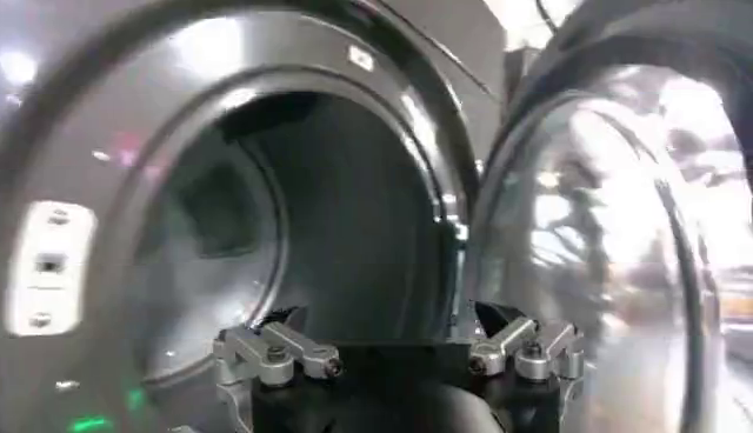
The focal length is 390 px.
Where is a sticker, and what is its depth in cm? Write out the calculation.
Position in the image: (55, 234)
Opposite edges: (38, 335), (60, 202)
Apparent span = sqrt((60 - 38)^2 + (335 - 202)^2) = 135 px
True span: about 8.5 cm
Distance = focal length * true span / apparent span = 390 * 8.5 / 135 = 24.6 cm
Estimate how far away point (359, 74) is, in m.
0.447
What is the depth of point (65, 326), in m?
0.256
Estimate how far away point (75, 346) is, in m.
0.261
